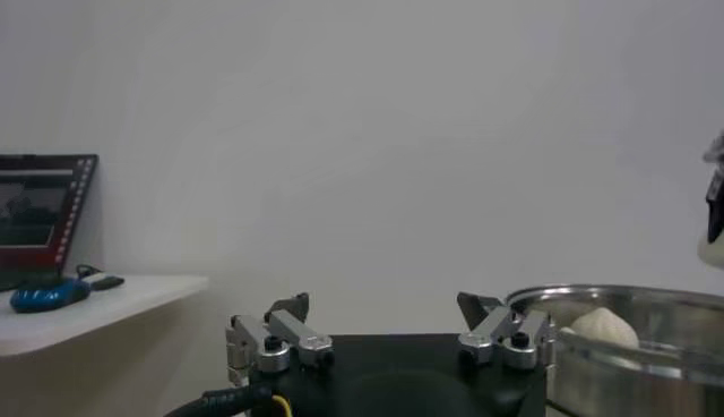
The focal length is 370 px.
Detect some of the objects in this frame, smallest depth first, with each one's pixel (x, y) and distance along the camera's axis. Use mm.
1. metal pot: [677, 368], 267 mm
2. blue computer mouse: [68, 291], 461 mm
3. small black device: [109, 282], 563 mm
4. small black device: [42, 197], 696 mm

